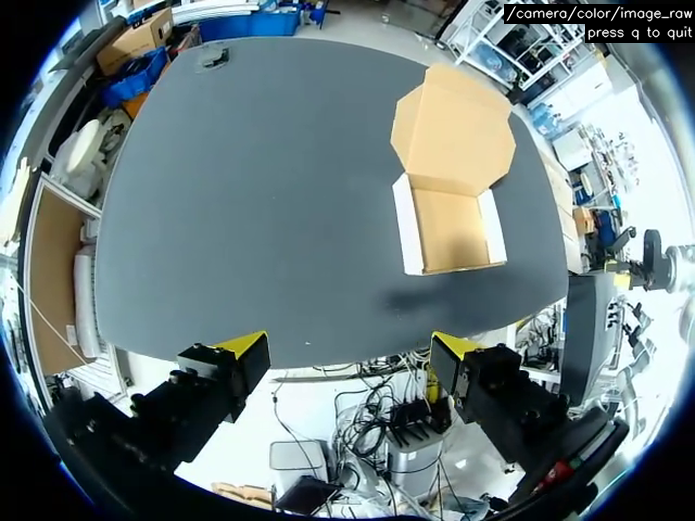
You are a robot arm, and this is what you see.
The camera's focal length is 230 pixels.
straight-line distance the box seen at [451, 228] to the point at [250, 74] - 48.6 cm
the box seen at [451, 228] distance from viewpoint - 35.9 cm
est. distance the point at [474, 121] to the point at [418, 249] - 23.3 cm
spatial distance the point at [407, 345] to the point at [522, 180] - 54.0 cm
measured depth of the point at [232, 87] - 30.3 cm
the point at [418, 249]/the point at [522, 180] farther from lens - the point at [522, 180]
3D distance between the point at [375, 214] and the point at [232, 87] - 36.3 cm
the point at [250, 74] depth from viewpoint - 31.8 cm
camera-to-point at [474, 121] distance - 28.2 cm
